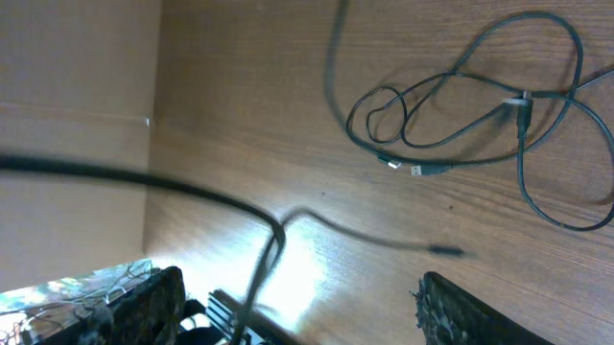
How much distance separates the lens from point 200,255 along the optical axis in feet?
2.321

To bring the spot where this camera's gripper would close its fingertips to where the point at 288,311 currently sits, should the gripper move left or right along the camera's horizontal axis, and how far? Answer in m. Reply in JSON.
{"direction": "left", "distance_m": 0.028}

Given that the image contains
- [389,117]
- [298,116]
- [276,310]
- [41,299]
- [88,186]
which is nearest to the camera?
[389,117]

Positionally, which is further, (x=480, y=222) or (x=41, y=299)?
(x=41, y=299)

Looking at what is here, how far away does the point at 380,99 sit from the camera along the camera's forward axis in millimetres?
424

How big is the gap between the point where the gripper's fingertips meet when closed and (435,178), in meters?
0.330

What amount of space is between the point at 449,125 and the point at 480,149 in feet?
0.145

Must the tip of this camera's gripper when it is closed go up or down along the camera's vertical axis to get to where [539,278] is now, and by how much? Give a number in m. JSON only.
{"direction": "down", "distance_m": 0.075}

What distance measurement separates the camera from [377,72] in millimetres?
426

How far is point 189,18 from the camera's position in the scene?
0.710m

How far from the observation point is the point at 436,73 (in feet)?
1.239

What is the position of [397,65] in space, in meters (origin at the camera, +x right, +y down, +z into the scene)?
(0.122, -0.139, 0.407)

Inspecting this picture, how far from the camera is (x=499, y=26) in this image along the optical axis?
335 millimetres

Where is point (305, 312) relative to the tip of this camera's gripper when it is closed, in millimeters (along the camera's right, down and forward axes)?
(2, 200, 422)

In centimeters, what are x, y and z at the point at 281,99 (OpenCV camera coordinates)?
(-3.9, -12.6, 53.8)

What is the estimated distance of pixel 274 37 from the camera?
0.544 metres

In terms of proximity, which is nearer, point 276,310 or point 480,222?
point 480,222

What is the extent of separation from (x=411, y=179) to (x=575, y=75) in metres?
0.191

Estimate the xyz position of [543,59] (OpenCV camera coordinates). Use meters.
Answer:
(0.242, -0.114, 0.312)

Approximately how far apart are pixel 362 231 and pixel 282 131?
21.6cm

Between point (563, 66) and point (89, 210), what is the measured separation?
940mm

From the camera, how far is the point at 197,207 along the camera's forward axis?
71.1 cm

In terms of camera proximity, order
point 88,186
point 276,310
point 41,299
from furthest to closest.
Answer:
point 41,299, point 88,186, point 276,310

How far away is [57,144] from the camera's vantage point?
0.690m

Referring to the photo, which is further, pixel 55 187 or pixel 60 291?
pixel 60 291

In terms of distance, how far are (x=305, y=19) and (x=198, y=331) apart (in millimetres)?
628

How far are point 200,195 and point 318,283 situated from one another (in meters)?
0.348
